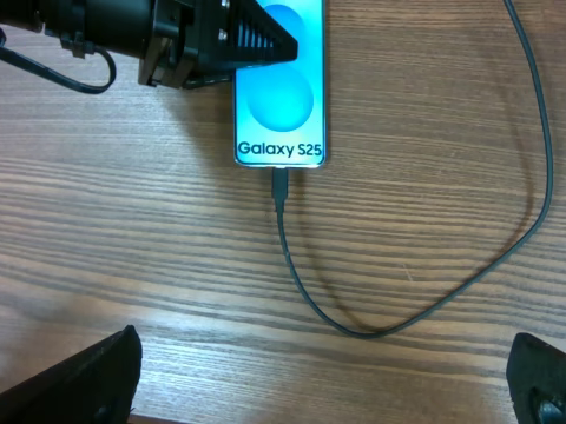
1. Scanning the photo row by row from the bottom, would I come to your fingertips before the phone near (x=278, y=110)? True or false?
True.
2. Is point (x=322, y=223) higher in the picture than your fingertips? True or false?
True.
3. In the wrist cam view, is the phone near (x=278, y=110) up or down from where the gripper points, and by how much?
2.2 cm up.
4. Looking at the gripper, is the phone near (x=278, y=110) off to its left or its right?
Left.
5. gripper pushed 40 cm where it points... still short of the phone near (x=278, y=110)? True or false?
False.
